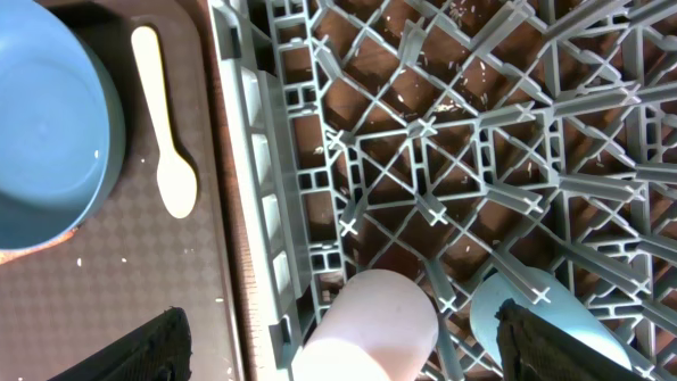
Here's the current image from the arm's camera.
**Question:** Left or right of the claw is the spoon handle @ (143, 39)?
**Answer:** left

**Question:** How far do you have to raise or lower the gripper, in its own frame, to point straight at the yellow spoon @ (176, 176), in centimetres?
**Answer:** 4.0 centimetres down

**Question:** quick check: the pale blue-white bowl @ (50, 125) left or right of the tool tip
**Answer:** left

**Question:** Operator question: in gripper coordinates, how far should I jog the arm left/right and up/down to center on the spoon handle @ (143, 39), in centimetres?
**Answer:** 16.2 centimetres to the left; 6.9 centimetres up

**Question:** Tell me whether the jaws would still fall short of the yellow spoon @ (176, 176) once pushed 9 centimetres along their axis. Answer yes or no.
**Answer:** yes

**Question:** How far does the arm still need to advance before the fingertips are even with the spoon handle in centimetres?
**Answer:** about 26.0 centimetres

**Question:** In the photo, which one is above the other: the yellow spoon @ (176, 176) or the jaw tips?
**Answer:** the yellow spoon @ (176, 176)

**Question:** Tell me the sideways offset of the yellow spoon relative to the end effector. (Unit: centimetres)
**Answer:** 13.9 centimetres to the left

